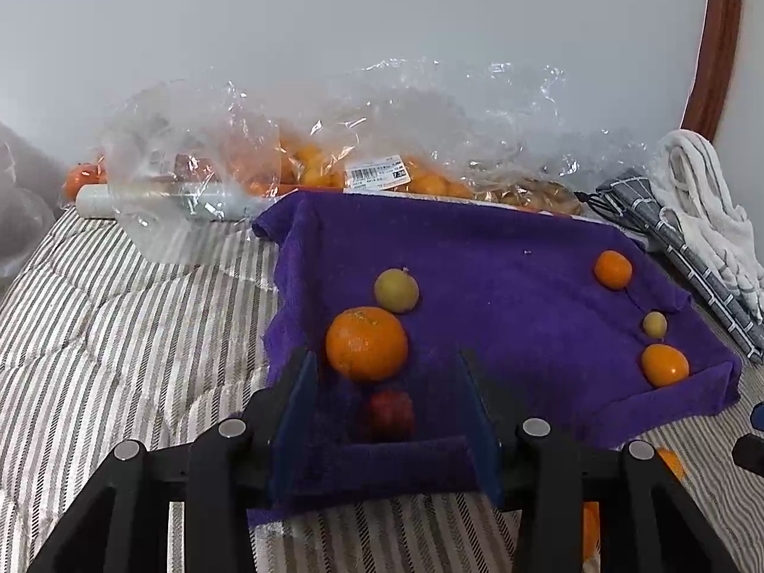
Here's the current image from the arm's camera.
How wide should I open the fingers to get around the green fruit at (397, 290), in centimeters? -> Maybe 2.7 centimeters.
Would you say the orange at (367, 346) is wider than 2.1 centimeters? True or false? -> True
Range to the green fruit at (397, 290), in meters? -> Approximately 0.217 meters.
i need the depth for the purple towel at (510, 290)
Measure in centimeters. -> It's 27.0 centimeters away.
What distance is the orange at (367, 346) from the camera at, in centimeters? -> Its depth is about 17.0 centimeters.
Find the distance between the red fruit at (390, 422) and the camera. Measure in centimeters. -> Approximately 14.8 centimeters.
